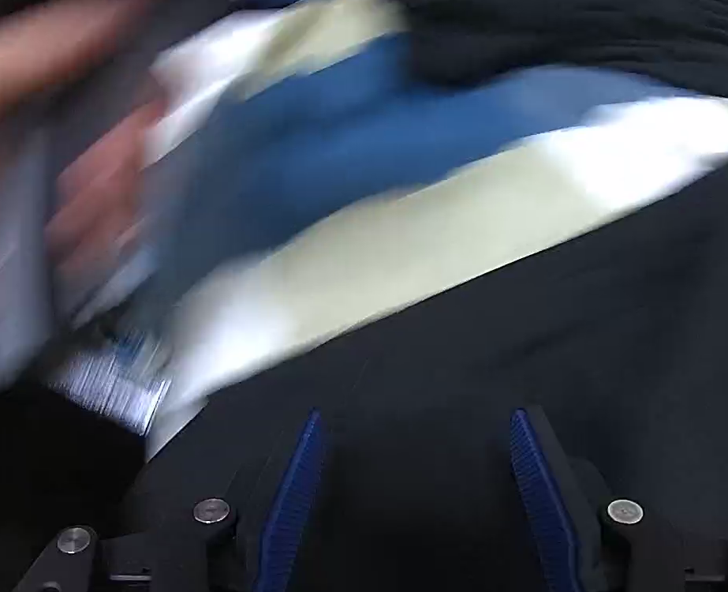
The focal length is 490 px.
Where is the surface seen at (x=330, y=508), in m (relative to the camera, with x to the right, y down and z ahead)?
(-0.013, 0.073, 0.156)

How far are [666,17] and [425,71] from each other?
0.554 feet

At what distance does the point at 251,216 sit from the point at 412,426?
14.1 centimetres

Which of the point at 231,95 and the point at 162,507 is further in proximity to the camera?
the point at 231,95

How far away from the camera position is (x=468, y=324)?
7.27 inches

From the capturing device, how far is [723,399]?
143 millimetres

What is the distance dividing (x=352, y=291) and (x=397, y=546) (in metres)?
0.106

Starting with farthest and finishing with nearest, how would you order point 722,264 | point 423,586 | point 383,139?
point 383,139 > point 722,264 > point 423,586

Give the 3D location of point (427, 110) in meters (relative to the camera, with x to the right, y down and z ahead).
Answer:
(0.036, -0.109, 0.268)

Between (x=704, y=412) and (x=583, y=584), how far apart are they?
0.400 ft

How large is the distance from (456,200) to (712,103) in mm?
182

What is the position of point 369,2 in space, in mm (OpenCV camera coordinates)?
(-1, -233, 337)

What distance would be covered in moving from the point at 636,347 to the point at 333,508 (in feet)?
0.415

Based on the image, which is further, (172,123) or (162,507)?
(172,123)

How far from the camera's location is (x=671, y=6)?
0.236 m

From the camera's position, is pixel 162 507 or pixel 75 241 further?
pixel 162 507

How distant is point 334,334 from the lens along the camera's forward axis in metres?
0.197

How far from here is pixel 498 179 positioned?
0.746 ft

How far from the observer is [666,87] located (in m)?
0.236

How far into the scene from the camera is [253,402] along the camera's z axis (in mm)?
188

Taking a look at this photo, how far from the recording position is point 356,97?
0.285 meters

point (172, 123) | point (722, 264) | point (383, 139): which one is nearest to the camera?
point (722, 264)

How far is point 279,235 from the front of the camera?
0.772ft
